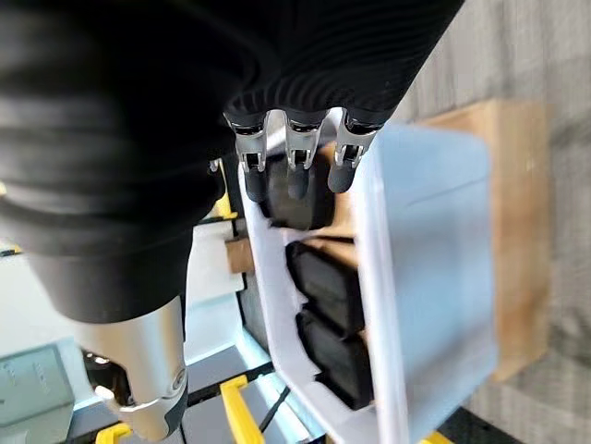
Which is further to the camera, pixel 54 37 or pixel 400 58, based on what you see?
pixel 400 58

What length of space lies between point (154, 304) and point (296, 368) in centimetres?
53.4

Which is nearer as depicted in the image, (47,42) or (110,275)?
(47,42)

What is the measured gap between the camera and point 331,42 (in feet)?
0.197

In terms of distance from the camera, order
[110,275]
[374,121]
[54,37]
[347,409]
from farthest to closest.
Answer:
1. [347,409]
2. [374,121]
3. [110,275]
4. [54,37]

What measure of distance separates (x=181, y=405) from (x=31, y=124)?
0.272 feet

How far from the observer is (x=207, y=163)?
6.2 centimetres

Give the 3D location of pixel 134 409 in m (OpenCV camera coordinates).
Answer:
(-0.039, 0.045, 0.077)

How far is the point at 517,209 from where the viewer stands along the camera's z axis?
436 millimetres

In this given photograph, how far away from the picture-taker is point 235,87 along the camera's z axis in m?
0.058

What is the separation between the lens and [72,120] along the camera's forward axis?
0.140ft

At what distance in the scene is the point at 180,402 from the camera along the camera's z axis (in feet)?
0.293

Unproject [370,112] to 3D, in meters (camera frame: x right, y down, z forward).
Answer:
(0.029, -0.040, 0.095)

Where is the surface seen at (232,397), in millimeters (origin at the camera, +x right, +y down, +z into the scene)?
(-133, 434, 790)

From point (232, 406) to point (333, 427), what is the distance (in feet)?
1.353

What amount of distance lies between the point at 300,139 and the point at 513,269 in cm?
48.0

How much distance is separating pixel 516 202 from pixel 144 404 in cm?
53.1

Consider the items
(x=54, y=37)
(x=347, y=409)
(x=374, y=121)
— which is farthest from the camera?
(x=347, y=409)

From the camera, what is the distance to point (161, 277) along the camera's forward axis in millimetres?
65

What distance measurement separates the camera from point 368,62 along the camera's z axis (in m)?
0.069

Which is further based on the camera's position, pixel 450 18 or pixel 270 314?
pixel 270 314

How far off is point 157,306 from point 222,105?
0.153 feet

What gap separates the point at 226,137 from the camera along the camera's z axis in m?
0.063
